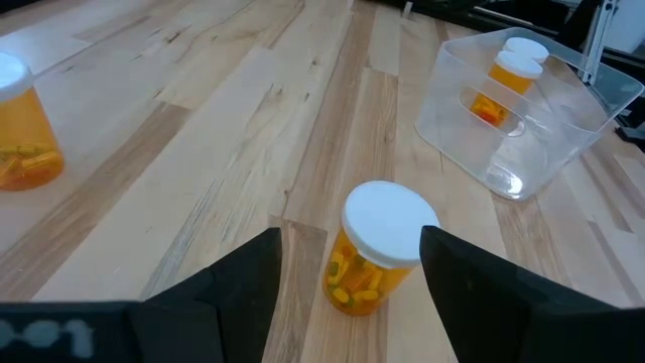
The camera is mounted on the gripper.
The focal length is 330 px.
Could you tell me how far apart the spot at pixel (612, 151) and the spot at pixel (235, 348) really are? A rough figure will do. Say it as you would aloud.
four hundred ninety-six millimetres
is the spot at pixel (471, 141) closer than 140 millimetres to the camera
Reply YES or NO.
NO
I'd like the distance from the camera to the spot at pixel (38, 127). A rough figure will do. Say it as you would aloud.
one hundred ninety-one millimetres
